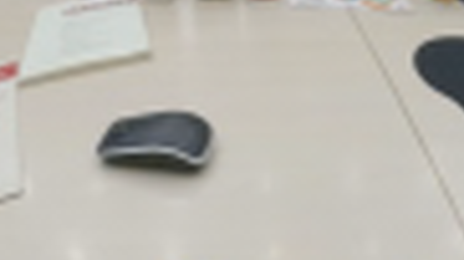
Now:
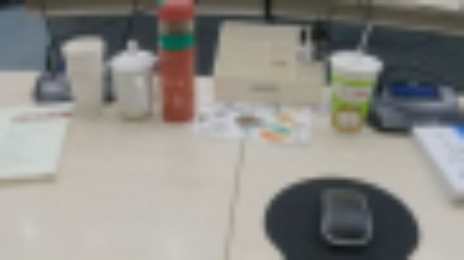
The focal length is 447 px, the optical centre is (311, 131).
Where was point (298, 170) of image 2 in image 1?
[422, 31]
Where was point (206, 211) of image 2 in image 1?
[353, 68]
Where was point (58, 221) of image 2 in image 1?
[177, 96]
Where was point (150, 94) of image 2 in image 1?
out of view
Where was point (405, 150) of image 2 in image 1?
out of view
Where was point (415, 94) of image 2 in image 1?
out of view
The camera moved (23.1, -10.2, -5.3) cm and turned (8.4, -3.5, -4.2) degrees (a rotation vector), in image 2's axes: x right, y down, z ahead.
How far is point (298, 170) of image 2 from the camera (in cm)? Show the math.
Same point in image 1: (422, 31)
Lens distortion: small
With the camera's turn undone = (422, 31) rotated by (-8.4, 3.5, 4.2) degrees = (454, 106)
Shift in x = 454 − 298 = 156 px
Pixels from centre = 454 − 311 = 143 px
Depth = (focal length × move right − pixels from centre × move ahead) ÷ shift = (447 × 23.1 − 143 × (-5.3)) ÷ 156 = (10325.7 − (-757.9)) ÷ 156 = 11083.6 ÷ 156 = 71.0 cm
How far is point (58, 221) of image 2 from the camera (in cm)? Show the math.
Same point in image 1: (177, 96)
Lens distortion: too large to triangulate
Depth ≈ 53.4 cm
